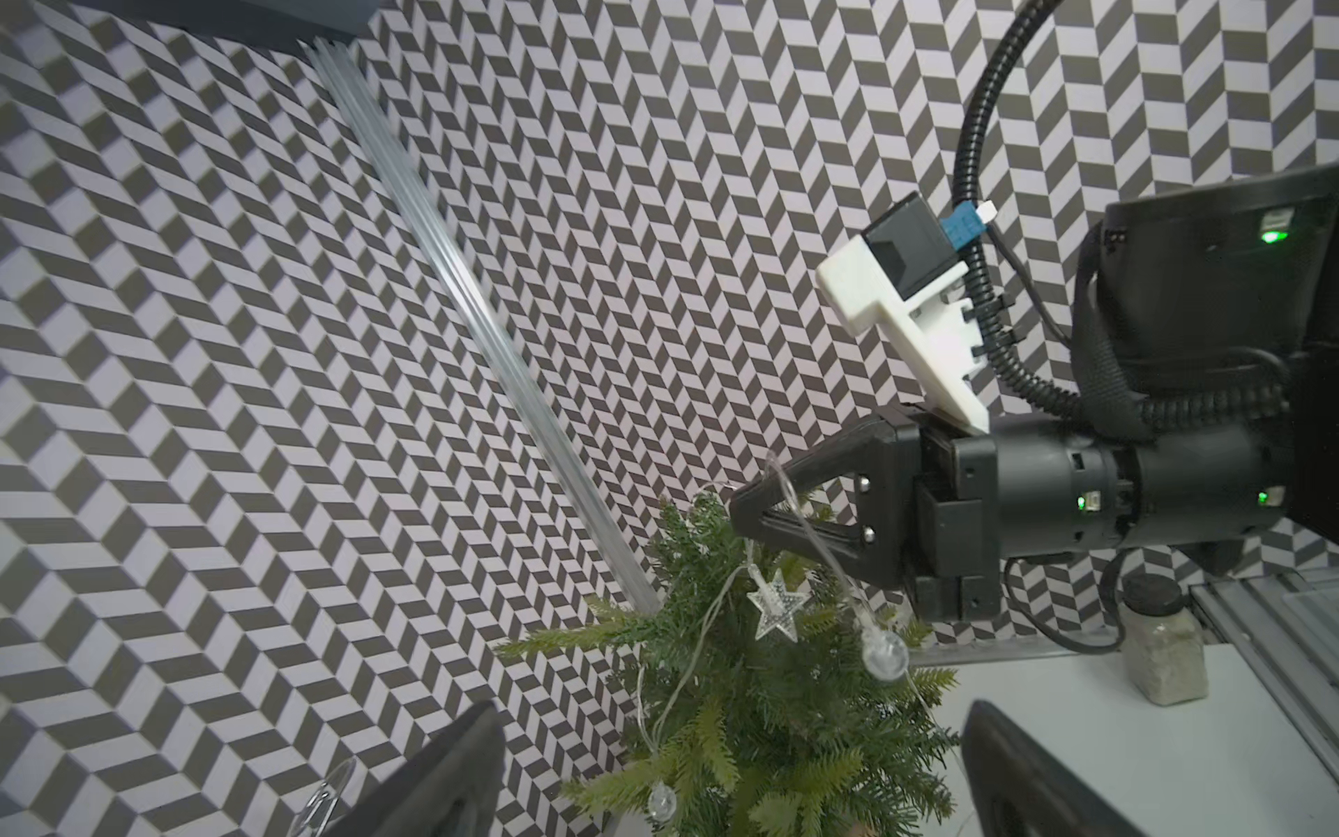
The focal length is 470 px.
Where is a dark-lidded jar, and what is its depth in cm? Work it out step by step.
Position in the image: (1163, 653)
Endpoints: (1155, 574), (1168, 705)
Apparent span = sqrt((1168 - 1155)**2 + (705 - 574)**2) = 132 px
Real span ~ 11.5 cm
Depth = focal length * real span / apparent span = 470 * 11.5 / 132 = 40.9 cm
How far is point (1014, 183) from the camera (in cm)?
41.5
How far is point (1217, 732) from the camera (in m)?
0.387
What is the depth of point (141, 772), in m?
0.324
